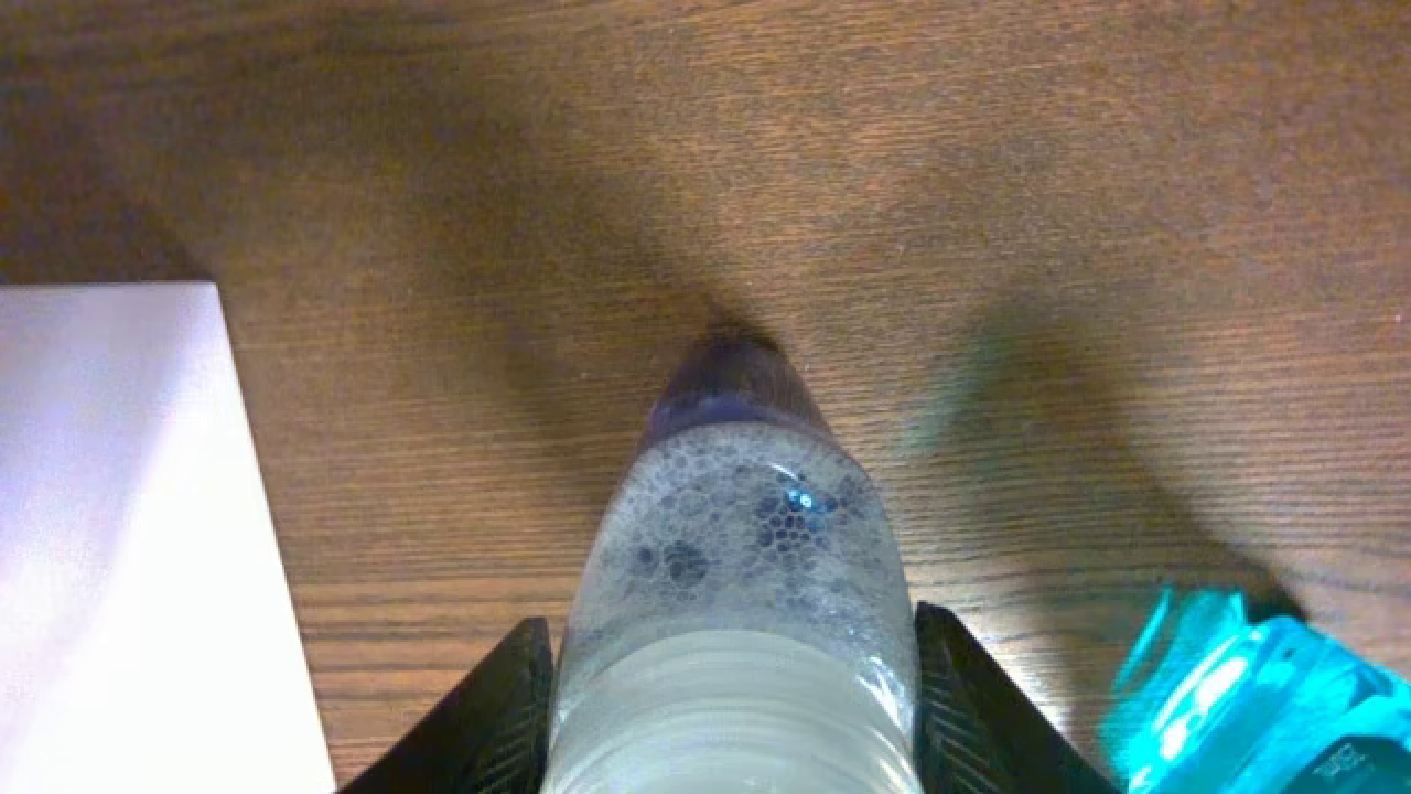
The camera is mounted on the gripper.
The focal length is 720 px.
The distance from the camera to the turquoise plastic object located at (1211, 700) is 0.183 m.
